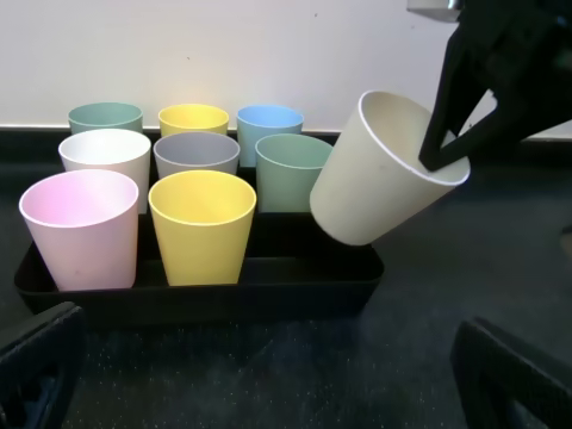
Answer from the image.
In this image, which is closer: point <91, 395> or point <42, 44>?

Point <91, 395>

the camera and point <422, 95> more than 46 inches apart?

No

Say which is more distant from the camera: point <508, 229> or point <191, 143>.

Point <508, 229>

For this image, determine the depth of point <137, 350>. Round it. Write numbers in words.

Ten inches

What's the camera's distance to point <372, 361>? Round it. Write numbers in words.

Eleven inches

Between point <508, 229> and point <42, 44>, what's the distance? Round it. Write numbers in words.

Twenty-three inches

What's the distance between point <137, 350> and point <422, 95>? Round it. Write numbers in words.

Nineteen inches

